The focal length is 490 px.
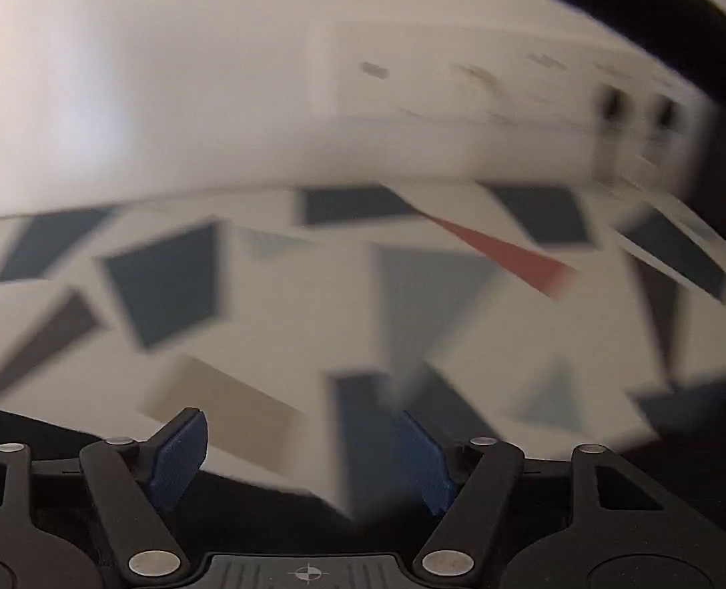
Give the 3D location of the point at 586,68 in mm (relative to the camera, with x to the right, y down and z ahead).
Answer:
(259, -246, 464)

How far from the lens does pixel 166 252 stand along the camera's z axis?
0.35 metres

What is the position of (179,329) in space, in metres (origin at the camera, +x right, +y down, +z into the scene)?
(-0.114, 0.023, 0.291)

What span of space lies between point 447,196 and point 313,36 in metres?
0.19

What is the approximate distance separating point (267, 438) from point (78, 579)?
7.74 inches

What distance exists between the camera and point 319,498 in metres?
0.21

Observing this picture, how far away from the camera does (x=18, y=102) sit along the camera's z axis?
333 millimetres

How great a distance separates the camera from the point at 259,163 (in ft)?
1.44

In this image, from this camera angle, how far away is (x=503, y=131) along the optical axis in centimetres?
48.8

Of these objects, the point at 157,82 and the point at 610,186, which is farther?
the point at 610,186

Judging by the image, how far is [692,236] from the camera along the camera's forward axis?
435mm

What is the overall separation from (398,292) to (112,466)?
27.3 centimetres

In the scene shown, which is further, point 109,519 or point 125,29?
point 125,29

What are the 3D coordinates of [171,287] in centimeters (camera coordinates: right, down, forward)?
(-13.4, -0.4, 32.2)

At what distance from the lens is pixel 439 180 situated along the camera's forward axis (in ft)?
1.57

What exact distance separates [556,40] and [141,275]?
0.46 m

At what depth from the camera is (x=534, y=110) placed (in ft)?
1.58

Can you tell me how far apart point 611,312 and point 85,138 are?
1.530ft

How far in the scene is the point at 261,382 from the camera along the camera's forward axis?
0.26 metres

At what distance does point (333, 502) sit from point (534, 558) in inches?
6.75

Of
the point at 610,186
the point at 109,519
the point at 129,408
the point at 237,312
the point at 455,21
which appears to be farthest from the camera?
the point at 610,186

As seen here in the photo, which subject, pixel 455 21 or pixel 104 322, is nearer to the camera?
pixel 104 322

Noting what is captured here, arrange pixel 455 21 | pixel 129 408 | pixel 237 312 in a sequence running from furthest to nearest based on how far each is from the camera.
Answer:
pixel 455 21 → pixel 237 312 → pixel 129 408
